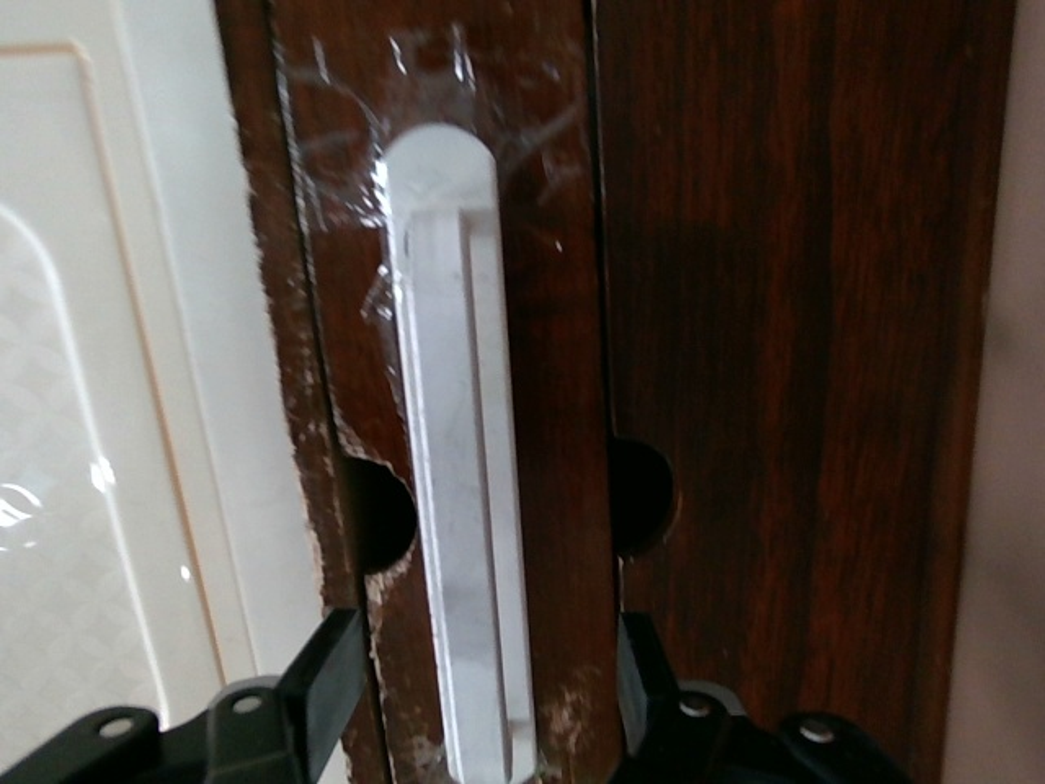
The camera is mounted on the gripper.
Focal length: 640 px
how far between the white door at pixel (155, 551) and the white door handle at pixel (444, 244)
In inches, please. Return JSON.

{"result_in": 5.8}

